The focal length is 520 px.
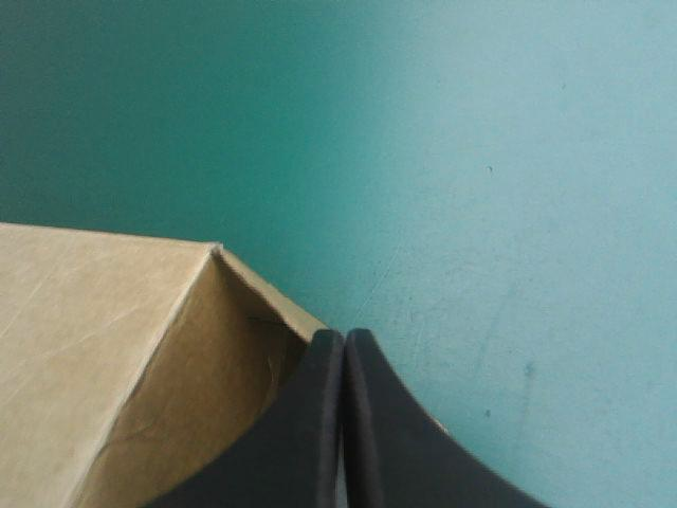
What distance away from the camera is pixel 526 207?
0.380 m

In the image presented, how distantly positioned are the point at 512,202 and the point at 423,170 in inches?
2.78

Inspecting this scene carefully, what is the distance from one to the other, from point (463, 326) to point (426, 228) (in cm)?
7.7

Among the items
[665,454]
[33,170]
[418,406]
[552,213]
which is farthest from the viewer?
[33,170]

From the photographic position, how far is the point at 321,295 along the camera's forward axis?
38.7 cm

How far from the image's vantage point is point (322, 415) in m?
0.082

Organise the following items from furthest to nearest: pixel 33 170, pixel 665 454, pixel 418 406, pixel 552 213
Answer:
pixel 33 170 > pixel 552 213 > pixel 665 454 > pixel 418 406

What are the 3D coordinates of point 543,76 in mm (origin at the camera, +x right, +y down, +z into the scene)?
(163, -121, 418)

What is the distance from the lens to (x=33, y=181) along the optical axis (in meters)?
0.482

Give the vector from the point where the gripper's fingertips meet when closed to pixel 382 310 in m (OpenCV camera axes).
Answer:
(0.031, 0.026, 0.251)

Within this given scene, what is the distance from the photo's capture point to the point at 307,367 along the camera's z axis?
98 mm

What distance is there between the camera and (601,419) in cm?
32.1

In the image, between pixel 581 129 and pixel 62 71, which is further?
pixel 62 71

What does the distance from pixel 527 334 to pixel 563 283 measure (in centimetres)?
4.4

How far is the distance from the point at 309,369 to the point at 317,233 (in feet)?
1.019

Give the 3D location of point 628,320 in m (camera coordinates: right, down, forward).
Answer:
(0.187, 0.058, 0.339)

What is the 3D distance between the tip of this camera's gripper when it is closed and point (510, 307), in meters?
0.262

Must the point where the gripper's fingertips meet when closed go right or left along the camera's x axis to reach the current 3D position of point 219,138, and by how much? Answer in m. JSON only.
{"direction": "left", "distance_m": 0.105}

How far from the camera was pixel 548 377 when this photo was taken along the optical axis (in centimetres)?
33.5

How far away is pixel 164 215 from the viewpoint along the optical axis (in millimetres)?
441

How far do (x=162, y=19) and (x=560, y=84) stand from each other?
381mm

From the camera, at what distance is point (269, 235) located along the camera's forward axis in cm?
41.4

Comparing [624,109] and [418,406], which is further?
[624,109]

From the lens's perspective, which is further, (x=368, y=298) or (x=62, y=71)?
(x=62, y=71)

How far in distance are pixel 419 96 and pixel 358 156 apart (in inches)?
2.85

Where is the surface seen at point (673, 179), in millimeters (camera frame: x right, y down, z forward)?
(234, -35, 367)

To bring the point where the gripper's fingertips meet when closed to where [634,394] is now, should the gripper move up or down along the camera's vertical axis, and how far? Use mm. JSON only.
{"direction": "down", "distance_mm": 69}
